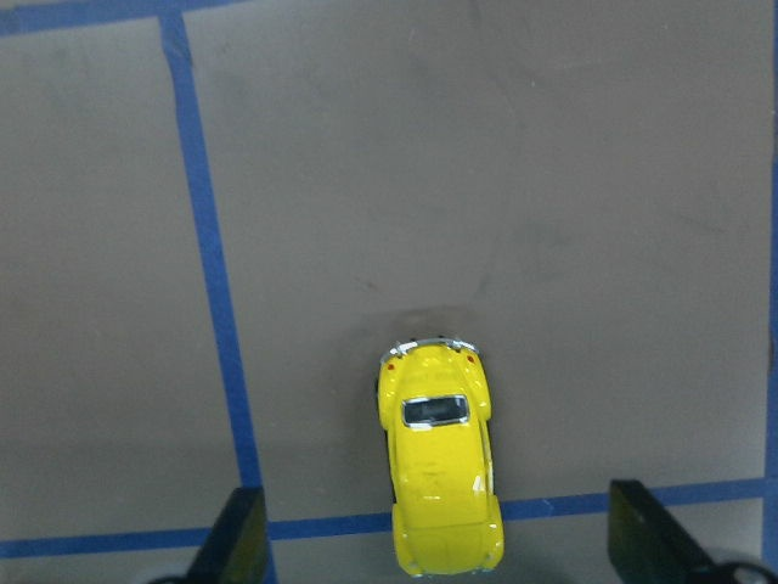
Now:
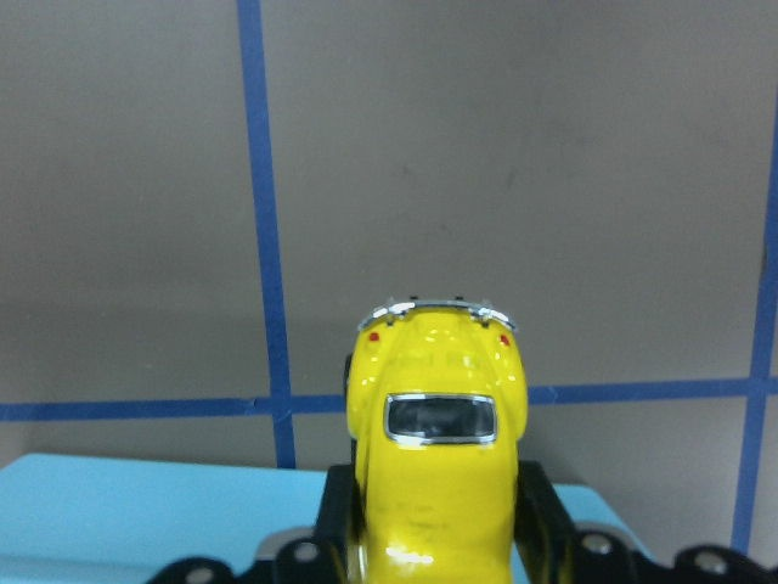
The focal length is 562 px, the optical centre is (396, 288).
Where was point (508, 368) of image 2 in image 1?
moved
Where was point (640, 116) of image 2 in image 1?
[617, 211]
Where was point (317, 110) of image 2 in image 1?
[271, 230]
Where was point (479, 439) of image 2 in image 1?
moved
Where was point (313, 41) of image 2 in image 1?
[260, 161]
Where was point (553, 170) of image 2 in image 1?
[528, 275]
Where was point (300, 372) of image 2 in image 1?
[277, 498]
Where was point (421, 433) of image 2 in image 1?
moved
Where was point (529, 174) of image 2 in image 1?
[502, 280]
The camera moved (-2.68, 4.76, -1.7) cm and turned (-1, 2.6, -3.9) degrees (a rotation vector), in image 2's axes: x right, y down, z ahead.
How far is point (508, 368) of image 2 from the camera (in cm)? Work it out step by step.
Match in image 1: it moved, so can't triangulate
Depth by eye ≈ 15.1 cm
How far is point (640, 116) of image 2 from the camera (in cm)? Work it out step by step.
Match in image 1: (617, 211)
Lens distortion: small
Corrected for the turn = (617, 211) rotated by (1, -2.6, 3.9) degrees = (593, 217)
Disparity in y = 217 − 116 = 101 px
Pixels from centre = 217 − 288 = -71 px
Depth = (focal length × move down − pixels from centre × move ahead) / disparity = (562 × 4.76 − (-71) × (-1.7)) / 101 = (2675.12 − 120.7) / 101 = 2554.42 / 101 = 25.3 cm
